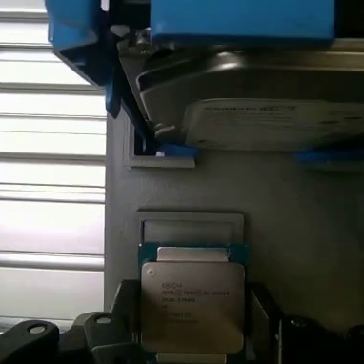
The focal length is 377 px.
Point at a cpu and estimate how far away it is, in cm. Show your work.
Pixel: (191, 301)
Edge pixels: (190, 363), (192, 246)
Size in pixels = √((192 − 190)² + (363 − 246)²) = 117 px
Real size ≈ 4.2 cm
Depth = focal length × real size / size in pixels = 377 × 4.2 / 117 = 13.5 cm
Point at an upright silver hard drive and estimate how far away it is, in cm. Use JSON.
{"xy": [285, 115], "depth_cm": 10.2}
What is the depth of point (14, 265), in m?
0.22
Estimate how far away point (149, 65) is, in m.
0.07
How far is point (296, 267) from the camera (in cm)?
20.7
